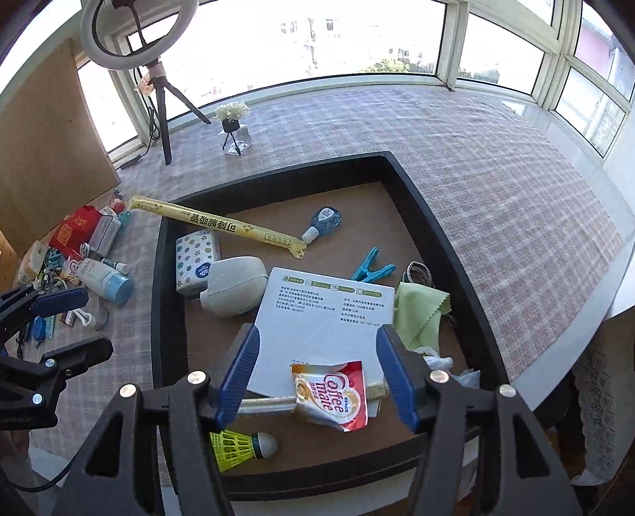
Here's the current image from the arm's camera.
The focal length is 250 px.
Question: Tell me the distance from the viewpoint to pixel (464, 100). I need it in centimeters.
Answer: Around 55 centimeters.

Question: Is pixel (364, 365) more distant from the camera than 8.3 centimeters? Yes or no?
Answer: Yes.

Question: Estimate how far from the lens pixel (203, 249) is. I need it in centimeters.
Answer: Around 27 centimeters.

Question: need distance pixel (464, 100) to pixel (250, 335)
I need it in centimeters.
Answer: Around 83 centimeters.

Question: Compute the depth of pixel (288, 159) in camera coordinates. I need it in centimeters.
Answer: Around 39 centimeters.

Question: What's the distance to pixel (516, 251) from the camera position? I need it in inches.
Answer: Around 11 inches.

